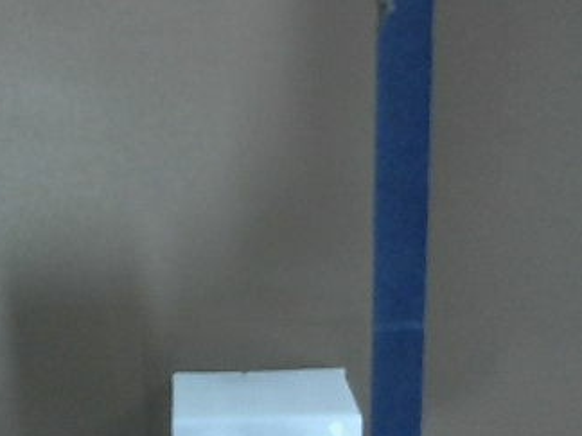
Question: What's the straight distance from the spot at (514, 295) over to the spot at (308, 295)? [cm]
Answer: ~4.0 centimeters

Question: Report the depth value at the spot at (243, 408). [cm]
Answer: 14.7 centimeters.

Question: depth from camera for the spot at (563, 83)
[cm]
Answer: I'd estimate 15.8 centimeters.

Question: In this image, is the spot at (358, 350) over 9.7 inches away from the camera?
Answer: no

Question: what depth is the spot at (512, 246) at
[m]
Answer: Close to 0.164 meters.

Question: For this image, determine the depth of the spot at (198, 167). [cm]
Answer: About 15.2 centimeters from the camera.

